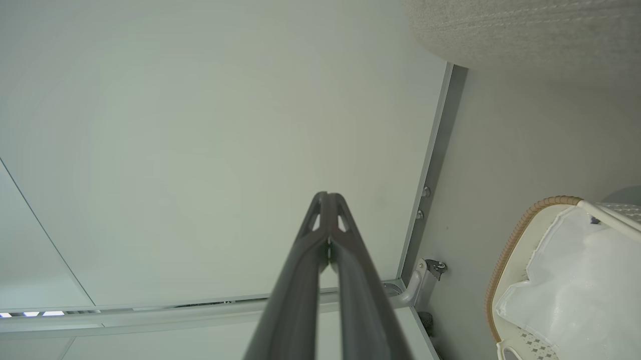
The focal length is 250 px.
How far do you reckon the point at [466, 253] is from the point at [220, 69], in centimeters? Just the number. 81.0
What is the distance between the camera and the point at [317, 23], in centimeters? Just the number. 55.2
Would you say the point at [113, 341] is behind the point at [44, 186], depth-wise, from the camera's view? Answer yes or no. Yes.
